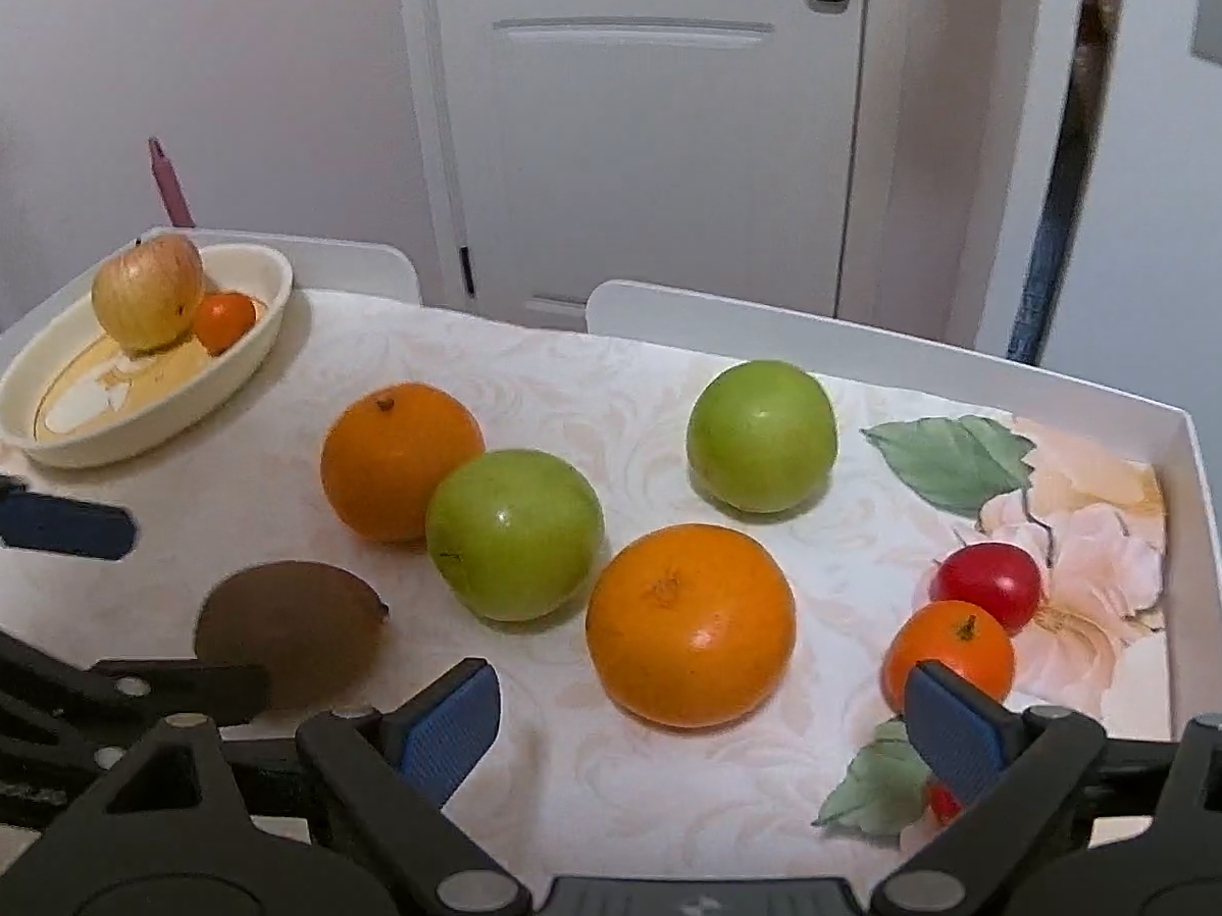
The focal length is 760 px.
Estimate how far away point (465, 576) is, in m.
0.219
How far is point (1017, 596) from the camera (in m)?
0.223
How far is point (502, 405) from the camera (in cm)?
32.5
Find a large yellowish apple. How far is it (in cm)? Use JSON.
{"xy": [146, 289], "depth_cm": 32.5}
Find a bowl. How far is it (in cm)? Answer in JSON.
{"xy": [191, 380], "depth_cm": 28.7}
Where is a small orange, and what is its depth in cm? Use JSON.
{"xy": [690, 616], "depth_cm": 19.3}
